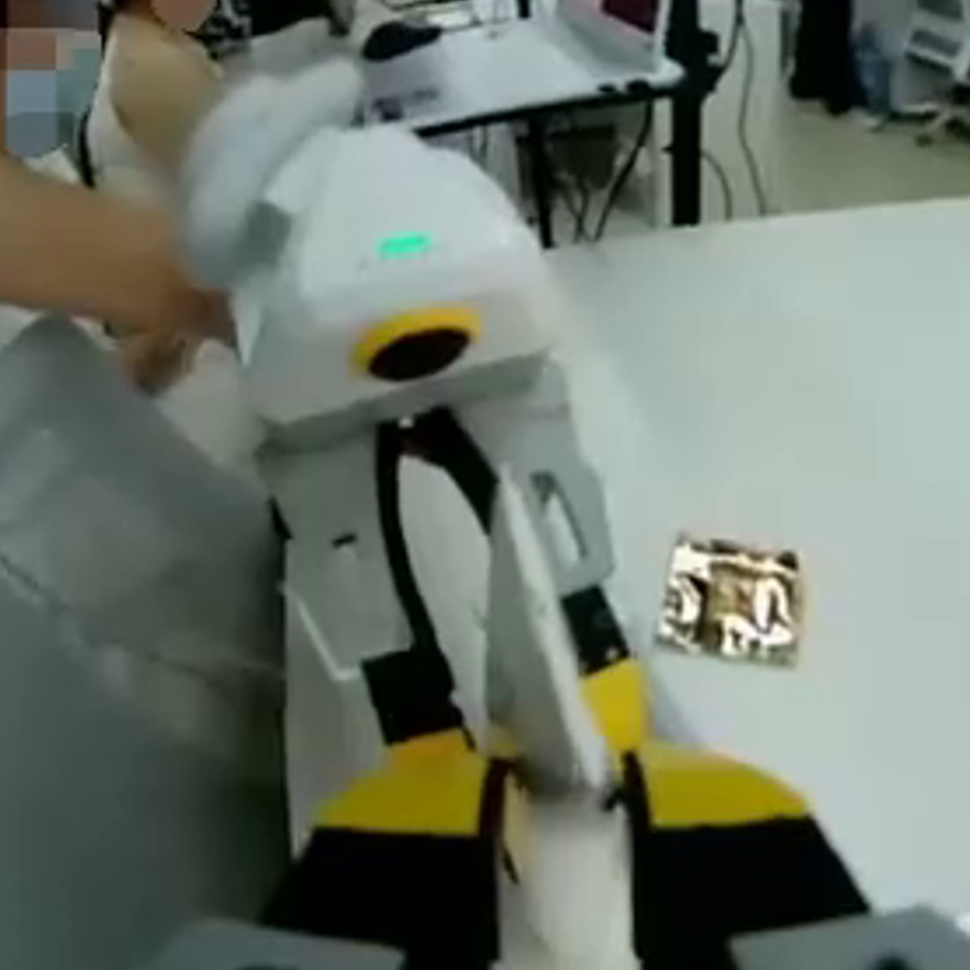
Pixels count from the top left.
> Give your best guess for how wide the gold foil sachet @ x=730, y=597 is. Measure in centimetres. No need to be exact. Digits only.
6
